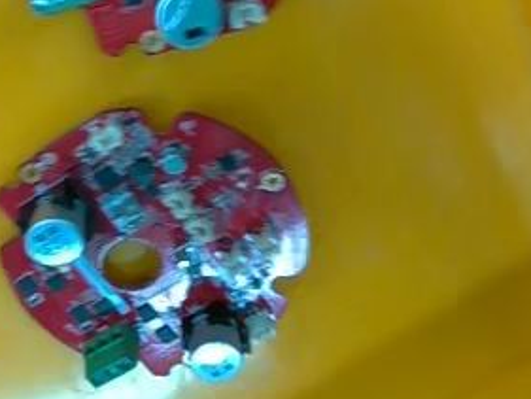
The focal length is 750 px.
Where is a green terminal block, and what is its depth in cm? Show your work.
Pixel: (108, 356)
Edge pixels: (86, 366), (137, 340)
Apparent span = √((137 − 86)² + (366 − 340)²) = 57 px
Actual span ≈ 1.7 cm
Depth = focal length × actual span / apparent span = 750 × 1.7 / 57 = 22.4 cm
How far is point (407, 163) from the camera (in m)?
0.238
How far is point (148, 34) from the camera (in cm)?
20.3
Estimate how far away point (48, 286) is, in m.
0.227
